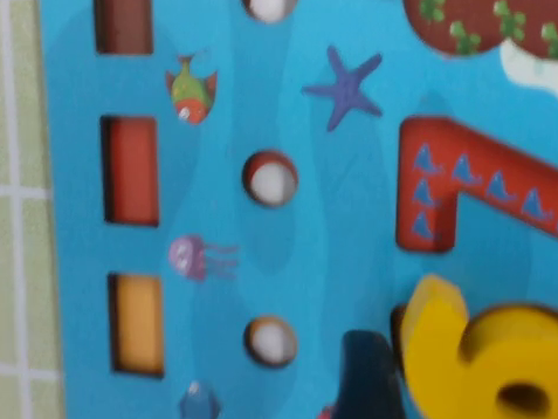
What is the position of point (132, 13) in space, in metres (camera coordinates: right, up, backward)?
(-0.031, 0.042, -0.153)

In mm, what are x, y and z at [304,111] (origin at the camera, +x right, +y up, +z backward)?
(5, 20, -142)

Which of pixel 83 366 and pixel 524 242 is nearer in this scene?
pixel 524 242

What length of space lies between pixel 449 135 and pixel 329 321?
4.5 centimetres

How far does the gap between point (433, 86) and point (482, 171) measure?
0.02m

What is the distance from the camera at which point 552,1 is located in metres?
0.13

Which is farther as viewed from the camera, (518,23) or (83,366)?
(83,366)

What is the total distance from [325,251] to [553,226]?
4.3 centimetres

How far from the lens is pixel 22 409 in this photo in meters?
0.18

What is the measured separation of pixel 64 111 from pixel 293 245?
6.0cm

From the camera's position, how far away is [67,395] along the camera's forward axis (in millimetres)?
171

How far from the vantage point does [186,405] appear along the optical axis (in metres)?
0.16

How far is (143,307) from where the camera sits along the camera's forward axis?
166 mm

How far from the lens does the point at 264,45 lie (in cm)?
14.2

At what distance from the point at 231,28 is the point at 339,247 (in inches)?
1.95

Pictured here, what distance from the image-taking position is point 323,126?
0.465ft

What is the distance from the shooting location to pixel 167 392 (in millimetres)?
163

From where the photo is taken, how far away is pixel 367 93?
0.453ft

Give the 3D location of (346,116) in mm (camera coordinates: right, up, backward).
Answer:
(13, 18, -140)

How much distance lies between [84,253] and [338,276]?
2.35 inches
